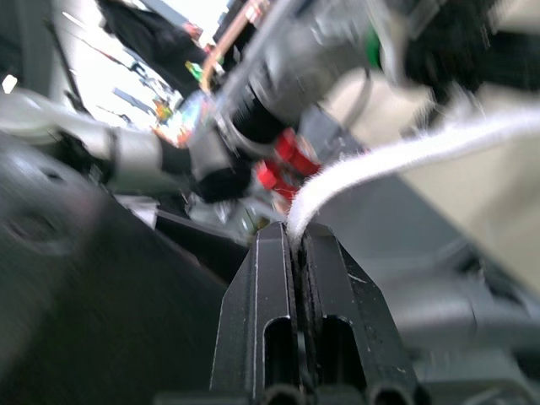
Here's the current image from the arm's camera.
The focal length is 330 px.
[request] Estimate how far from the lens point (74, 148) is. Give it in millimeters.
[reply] 272
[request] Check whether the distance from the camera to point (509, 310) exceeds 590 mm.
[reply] No
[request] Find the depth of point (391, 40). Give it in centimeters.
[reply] 20.0
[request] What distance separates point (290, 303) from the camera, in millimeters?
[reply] 63
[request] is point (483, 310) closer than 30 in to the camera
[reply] Yes
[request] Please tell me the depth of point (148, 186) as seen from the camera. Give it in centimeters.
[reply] 32.2
